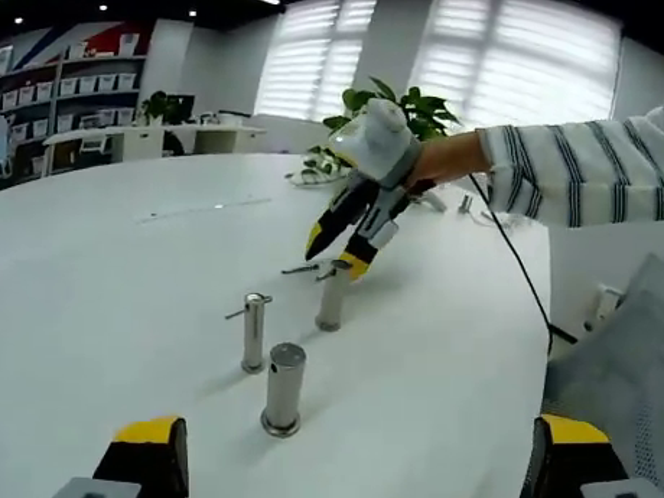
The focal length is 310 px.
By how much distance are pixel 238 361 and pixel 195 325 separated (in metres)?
0.06

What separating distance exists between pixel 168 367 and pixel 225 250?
0.21m

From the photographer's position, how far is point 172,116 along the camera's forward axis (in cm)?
288.5

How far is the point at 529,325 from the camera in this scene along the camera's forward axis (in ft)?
1.19

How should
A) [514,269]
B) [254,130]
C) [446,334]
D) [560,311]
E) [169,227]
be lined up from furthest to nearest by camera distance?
1. [254,130]
2. [560,311]
3. [514,269]
4. [169,227]
5. [446,334]

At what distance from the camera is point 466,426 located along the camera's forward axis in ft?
0.63

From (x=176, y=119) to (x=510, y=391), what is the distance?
376.2 cm

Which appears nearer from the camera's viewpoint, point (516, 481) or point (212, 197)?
point (516, 481)

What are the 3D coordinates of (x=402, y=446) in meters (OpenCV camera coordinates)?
(0.046, 0.132, 0.171)

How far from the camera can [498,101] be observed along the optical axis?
6.523 feet

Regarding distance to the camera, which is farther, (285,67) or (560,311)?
(285,67)

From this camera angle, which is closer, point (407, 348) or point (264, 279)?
point (407, 348)

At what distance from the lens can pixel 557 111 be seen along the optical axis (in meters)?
1.69

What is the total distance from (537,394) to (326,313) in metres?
0.23

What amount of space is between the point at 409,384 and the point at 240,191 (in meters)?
0.56

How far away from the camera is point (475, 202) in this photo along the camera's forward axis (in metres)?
1.36

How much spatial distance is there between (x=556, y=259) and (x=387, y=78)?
2.17m

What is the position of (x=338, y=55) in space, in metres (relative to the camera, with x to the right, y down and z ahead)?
(0.031, -2.202, 2.967)

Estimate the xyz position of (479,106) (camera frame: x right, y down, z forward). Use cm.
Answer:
(116.2, -120.9, 209.6)

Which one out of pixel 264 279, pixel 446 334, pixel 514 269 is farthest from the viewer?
pixel 514 269

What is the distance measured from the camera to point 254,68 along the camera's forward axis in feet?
12.91

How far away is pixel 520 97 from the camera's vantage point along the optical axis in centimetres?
186.4

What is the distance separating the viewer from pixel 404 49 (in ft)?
7.92
